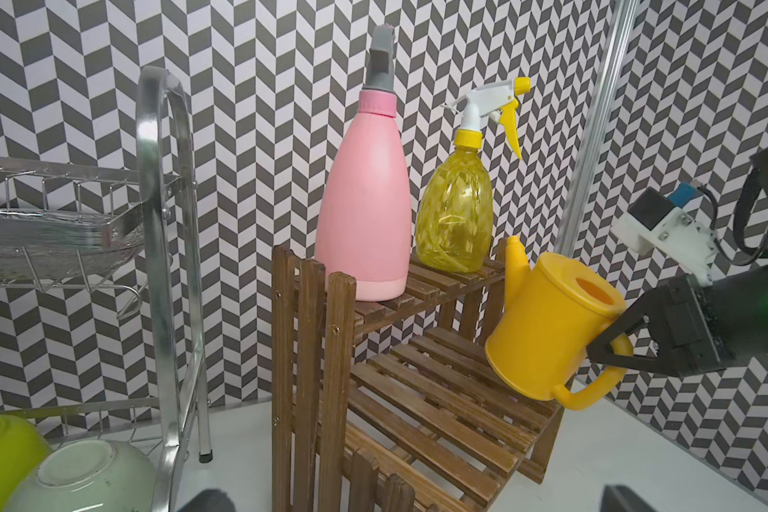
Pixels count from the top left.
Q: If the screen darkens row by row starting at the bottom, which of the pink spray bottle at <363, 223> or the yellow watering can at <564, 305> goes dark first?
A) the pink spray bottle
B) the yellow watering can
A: B)
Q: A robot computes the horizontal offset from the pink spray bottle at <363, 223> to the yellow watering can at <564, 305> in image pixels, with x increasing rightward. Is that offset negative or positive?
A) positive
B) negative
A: A)
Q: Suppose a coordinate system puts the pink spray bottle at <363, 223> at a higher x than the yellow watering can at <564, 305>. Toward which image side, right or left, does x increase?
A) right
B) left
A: B)
